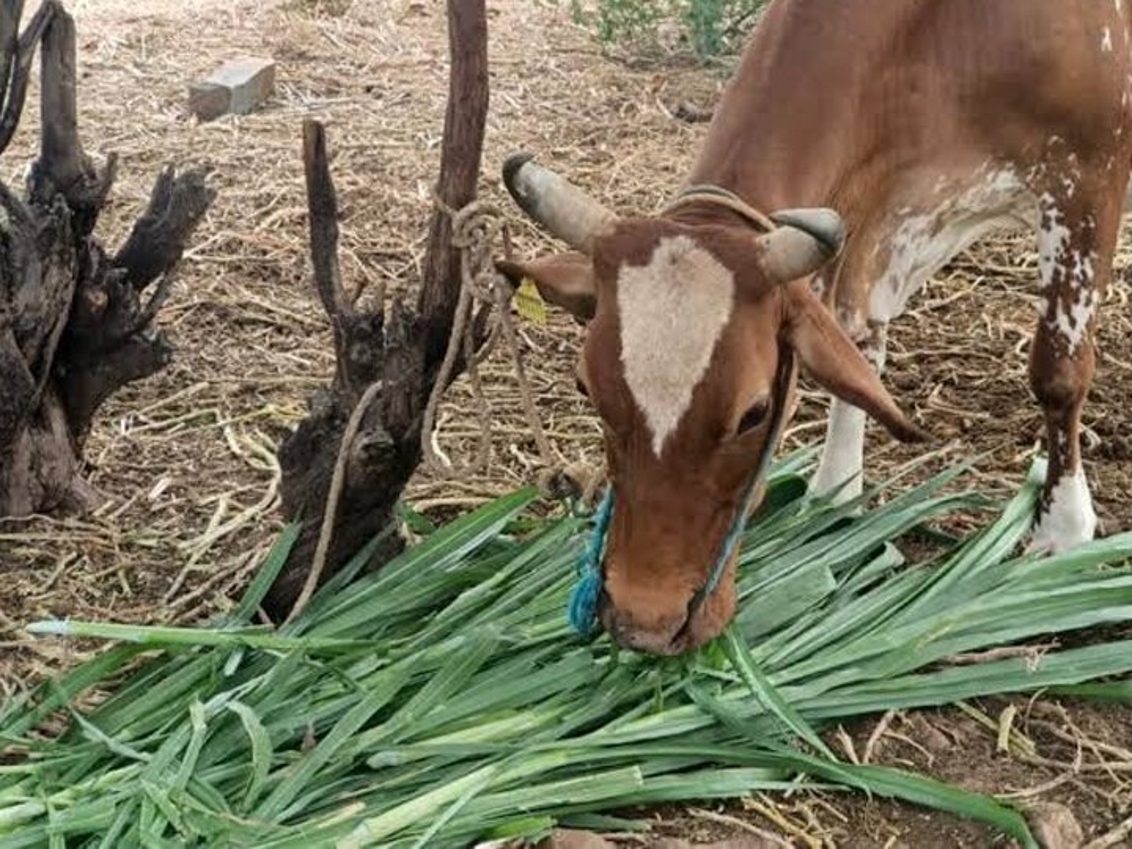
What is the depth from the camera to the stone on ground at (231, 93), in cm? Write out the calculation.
Edges: (188, 97), (274, 80)
Real size parallel to the image plane ≈ 38.6 cm
Size in the image = √((274 - 188)² + (97 - 80)²) = 88 px
Focal length ≈ 1640 px
Depth = focal length · real size / size in the image = 1640 · 38.6 / 88 = 719.4 cm
